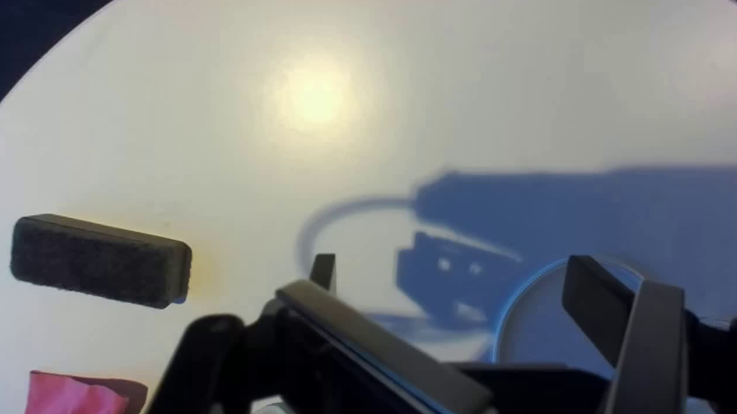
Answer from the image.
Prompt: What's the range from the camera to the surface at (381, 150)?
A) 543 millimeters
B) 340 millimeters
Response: B) 340 millimeters

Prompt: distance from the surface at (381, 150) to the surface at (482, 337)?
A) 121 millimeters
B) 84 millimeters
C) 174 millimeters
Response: C) 174 millimeters

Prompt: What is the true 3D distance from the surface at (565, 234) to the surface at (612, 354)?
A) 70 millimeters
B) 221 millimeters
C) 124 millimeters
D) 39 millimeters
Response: B) 221 millimeters

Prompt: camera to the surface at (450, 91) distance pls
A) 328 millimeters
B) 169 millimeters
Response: A) 328 millimeters

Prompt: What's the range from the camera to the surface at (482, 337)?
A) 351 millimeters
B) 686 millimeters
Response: A) 351 millimeters

